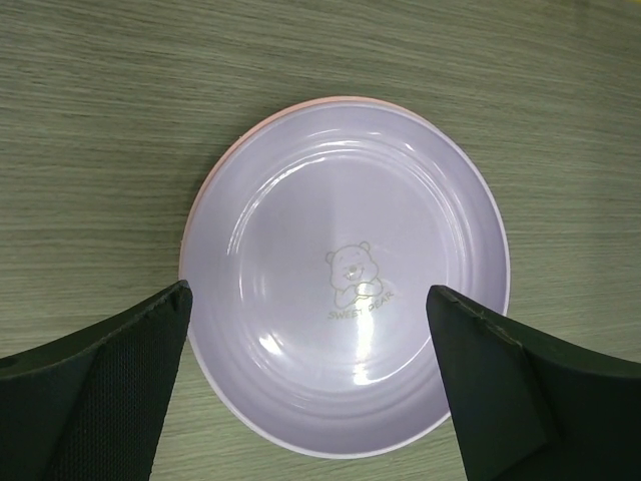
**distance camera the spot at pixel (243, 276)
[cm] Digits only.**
22.7

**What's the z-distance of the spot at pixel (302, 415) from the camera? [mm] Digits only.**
227

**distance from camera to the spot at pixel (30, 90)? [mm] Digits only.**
190

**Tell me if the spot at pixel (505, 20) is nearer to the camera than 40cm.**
Yep.

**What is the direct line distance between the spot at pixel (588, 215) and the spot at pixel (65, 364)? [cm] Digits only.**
37.3

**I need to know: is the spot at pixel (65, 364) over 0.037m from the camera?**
Yep.

